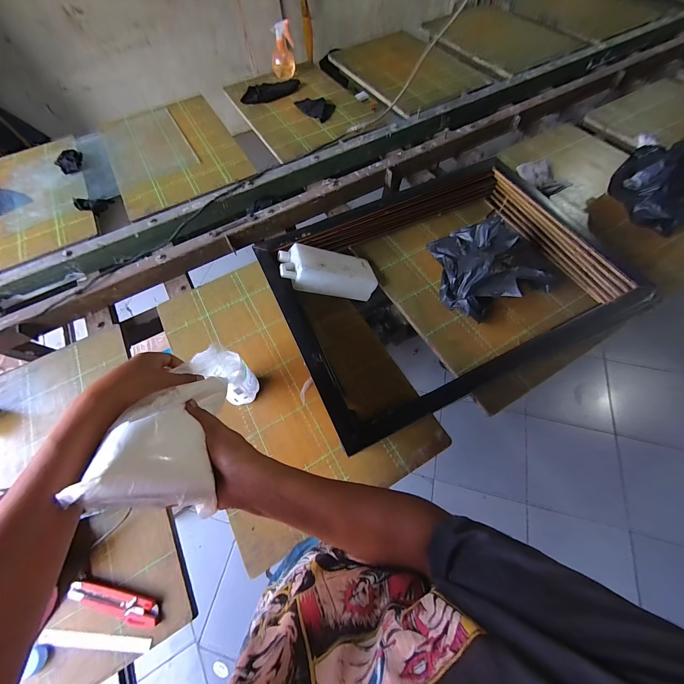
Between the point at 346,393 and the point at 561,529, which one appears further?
the point at 561,529

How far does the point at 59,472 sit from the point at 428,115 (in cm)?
118.6

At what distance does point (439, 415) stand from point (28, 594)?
1.702 meters

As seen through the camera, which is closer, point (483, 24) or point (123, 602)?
point (123, 602)

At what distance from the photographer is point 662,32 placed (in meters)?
1.072

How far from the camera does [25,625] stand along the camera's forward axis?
21.7 cm

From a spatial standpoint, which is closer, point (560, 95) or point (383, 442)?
point (383, 442)

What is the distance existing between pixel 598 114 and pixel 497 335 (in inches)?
38.15

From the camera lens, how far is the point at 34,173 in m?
0.927

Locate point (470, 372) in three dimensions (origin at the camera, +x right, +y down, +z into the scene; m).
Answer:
(0.259, 0.060, 0.580)

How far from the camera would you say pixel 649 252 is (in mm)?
713

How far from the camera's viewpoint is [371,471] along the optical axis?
0.503 meters

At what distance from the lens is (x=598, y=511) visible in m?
1.257

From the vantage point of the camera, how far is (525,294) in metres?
0.646

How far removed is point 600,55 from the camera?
108.3cm

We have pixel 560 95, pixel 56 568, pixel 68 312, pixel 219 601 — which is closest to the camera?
pixel 56 568

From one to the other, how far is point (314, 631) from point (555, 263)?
0.800m

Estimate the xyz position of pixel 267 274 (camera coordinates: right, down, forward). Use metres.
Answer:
(-0.149, -0.135, 0.579)

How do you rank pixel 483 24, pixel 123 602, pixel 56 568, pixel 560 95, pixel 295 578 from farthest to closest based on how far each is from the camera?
1. pixel 483 24
2. pixel 560 95
3. pixel 123 602
4. pixel 295 578
5. pixel 56 568

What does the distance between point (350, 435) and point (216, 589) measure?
1252mm

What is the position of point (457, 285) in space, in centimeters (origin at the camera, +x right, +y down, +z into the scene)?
(24.7, -12.1, 61.7)

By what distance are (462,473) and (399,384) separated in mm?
1403

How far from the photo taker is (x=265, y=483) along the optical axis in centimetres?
31.7
